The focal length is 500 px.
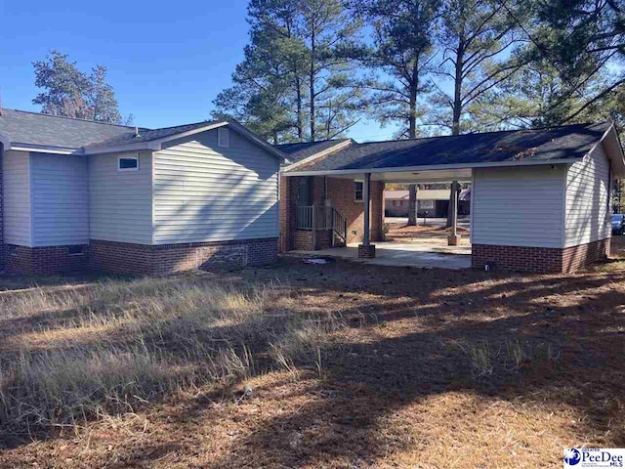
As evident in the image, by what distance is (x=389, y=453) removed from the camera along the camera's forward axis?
352cm

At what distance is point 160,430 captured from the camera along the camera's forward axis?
12.7 ft

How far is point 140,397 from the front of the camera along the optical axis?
14.6 feet

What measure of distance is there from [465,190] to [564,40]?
41.3 meters

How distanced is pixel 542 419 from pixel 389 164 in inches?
448

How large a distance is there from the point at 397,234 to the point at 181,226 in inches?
654

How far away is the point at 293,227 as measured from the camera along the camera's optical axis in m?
18.0

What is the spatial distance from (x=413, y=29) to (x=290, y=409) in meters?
24.5

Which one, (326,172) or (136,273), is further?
(326,172)

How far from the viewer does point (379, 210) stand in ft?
72.5

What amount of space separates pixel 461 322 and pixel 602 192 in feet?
34.1

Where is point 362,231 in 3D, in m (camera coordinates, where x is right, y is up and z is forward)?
(2.15, 0.15, 21.34)

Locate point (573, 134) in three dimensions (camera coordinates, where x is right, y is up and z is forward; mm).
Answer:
(6947, 2662, 13289)

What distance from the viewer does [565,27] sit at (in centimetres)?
1370

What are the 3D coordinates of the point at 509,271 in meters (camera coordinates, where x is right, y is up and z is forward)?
(4.90, -0.91, 12.45)

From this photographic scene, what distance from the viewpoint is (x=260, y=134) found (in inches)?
1161

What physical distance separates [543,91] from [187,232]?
65.1ft

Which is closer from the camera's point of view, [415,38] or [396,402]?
[396,402]

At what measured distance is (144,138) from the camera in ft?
40.6

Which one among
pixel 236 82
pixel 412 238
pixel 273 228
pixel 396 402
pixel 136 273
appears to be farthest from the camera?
pixel 236 82

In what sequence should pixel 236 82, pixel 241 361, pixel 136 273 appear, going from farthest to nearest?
pixel 236 82
pixel 136 273
pixel 241 361

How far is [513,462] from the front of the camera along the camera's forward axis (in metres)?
3.43

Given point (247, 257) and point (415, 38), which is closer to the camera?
point (247, 257)
